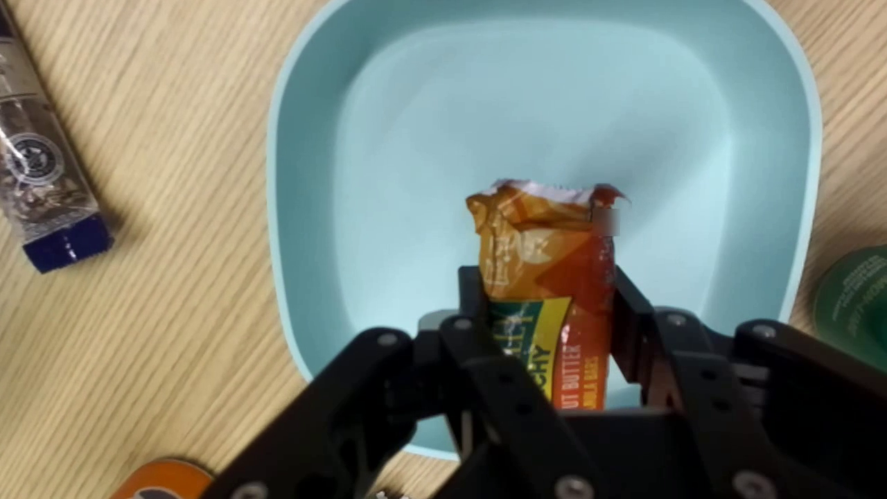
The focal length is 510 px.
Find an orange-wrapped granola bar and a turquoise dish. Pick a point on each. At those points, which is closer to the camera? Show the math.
Orange-wrapped granola bar: at (530, 243), depth ~ 14.7 cm
Turquoise dish: at (554, 97), depth ~ 20.0 cm
Compare the depths: 14.7 < 20.0
Closer to the camera: orange-wrapped granola bar
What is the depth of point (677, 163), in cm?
20.1
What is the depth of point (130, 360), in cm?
24.8
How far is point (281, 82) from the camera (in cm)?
17.5
